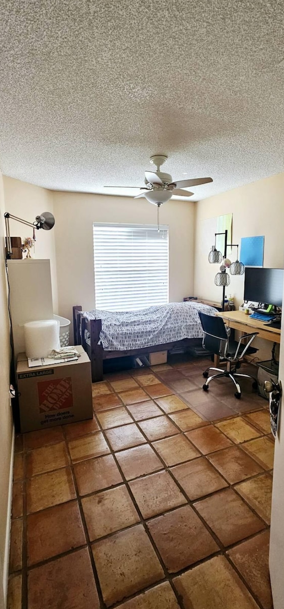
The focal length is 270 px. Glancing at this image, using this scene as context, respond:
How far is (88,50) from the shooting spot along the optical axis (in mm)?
1182

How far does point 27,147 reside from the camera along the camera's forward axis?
229cm

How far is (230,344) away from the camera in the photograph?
3.18 m

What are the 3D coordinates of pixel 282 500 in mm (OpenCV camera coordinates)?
(535, 746, 1068)

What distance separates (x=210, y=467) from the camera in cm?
194

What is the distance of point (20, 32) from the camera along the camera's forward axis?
1077 mm

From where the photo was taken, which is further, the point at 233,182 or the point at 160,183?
the point at 233,182

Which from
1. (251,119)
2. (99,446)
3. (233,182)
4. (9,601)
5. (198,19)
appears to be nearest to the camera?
(198,19)

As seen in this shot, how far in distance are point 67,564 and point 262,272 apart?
312 centimetres

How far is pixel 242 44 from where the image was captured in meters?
1.15

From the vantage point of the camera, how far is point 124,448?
2141 mm

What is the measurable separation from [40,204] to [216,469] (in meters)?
3.56

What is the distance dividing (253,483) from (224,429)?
57cm

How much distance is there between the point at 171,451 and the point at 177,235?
11.7 ft

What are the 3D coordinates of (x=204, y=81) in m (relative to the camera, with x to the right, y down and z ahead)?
(0.34, -1.21, 1.40)

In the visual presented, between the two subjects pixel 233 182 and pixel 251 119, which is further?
pixel 233 182

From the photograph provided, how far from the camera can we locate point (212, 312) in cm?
393

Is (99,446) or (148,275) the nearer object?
(99,446)

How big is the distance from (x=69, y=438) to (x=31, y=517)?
678mm

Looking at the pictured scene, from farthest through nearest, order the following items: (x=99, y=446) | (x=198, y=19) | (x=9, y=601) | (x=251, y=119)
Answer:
(x=99, y=446) → (x=251, y=119) → (x=9, y=601) → (x=198, y=19)

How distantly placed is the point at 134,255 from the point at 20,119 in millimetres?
2848

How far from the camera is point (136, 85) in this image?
4.77 ft

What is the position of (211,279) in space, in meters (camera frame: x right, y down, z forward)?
(1.18, -0.44, 4.56)
